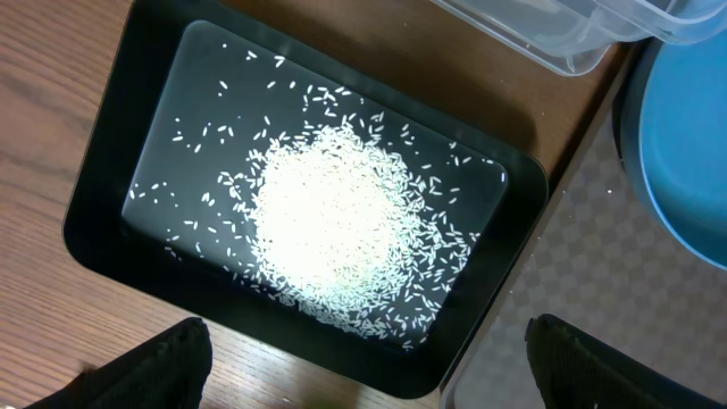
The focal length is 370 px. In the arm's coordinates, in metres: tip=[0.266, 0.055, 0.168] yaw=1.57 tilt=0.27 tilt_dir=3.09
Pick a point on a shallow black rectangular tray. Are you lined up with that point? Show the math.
Shallow black rectangular tray: at (105, 244)
Spot straight below the gripper: (361, 208)
Gap right in the picture ≈ -0.182 m
Gap up in the picture ≈ -0.027 m
Picture right, in the arm's axes = (cos(yaw), sin(yaw)) = (cos(1.57), sin(1.57)) = (0.001, 1.000)
Picture up, in the arm's axes = (-sin(yaw), cos(yaw)) = (-1.000, 0.001)
Move = gap right * picture right + gap up * picture up = -0.182 * (0.001, 1.000) + (-0.027) * (-1.000, 0.001) = (0.027, -0.182) m
Goal = tip + move = (0.266, 0.055) + (0.027, -0.182) = (0.293, -0.127) m
Length of the move = sqrt(0.027^2 + (-0.182)^2) = 0.184 m
Lined up (within 0.02 m)? 0.184 >= 0.02, so no
